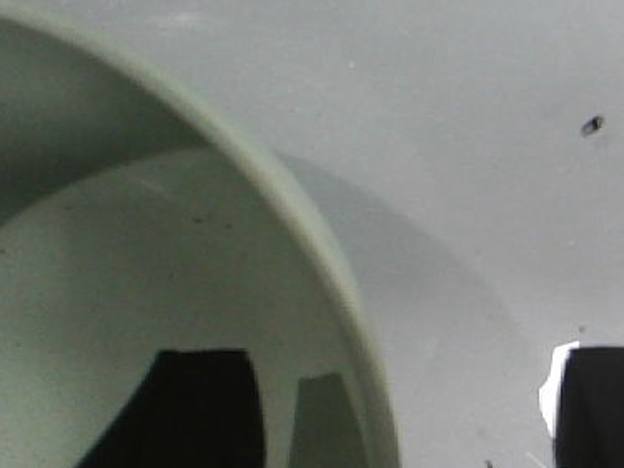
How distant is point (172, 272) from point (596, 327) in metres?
0.086

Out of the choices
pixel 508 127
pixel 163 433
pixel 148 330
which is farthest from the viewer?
pixel 148 330

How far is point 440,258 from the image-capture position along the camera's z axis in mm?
163

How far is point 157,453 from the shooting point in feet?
0.305

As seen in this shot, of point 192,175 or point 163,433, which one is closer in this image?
point 163,433

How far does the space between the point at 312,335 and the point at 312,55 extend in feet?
0.185

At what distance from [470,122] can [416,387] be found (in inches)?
2.18

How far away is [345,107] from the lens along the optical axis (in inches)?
6.32

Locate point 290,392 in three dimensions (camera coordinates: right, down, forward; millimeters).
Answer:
(-4, 33, 173)

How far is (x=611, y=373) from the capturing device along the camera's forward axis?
10.2 centimetres

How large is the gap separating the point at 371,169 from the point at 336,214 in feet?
0.038

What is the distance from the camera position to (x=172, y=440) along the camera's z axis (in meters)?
0.095

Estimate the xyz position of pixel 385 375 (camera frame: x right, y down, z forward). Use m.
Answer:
(0.015, 0.029, 0.170)

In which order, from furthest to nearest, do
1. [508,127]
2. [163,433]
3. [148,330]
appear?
1. [148,330]
2. [508,127]
3. [163,433]

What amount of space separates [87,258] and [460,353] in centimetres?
7.9

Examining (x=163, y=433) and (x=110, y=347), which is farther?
(x=110, y=347)

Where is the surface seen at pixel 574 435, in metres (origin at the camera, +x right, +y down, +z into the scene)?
(0.033, 0.025, 0.103)

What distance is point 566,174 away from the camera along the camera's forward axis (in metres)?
0.155

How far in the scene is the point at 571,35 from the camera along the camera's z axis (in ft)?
0.492

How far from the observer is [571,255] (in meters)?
0.158

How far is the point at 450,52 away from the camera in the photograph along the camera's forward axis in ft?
0.507
